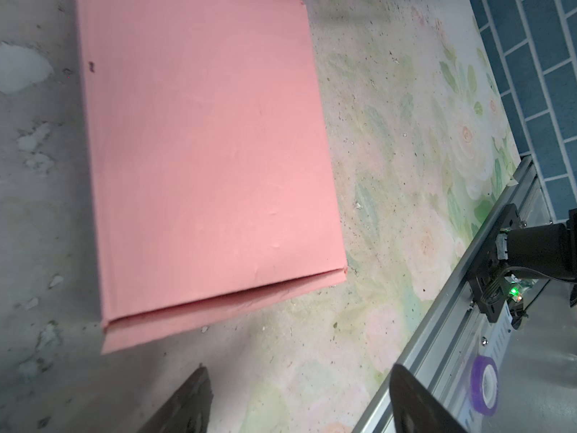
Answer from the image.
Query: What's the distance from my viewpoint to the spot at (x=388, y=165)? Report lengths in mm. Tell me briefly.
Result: Estimated at 237 millimeters.
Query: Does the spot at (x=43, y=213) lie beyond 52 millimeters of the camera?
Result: Yes.
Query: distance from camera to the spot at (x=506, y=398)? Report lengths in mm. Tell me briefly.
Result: It's roughly 285 millimeters from the lens.
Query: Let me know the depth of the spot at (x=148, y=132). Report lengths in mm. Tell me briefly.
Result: Roughly 94 millimeters from the viewpoint.
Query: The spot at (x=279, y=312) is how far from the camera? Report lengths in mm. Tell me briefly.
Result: Maybe 149 millimeters.
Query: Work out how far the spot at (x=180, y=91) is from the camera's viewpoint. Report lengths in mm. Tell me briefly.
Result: Maybe 105 millimeters.
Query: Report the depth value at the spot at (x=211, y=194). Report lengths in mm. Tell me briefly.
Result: I'd estimate 102 millimeters.
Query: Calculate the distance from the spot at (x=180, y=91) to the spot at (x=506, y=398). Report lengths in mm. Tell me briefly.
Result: Straight line: 459 millimeters.
